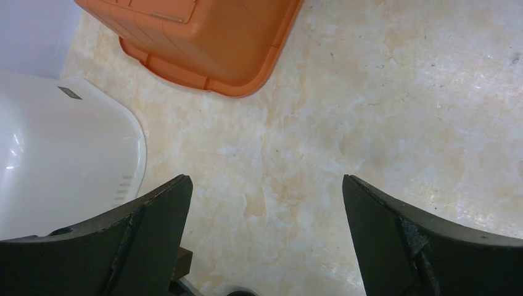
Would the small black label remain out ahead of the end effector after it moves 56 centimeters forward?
no
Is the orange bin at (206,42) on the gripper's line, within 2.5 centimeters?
no
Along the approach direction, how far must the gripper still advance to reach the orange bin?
15.9 centimeters
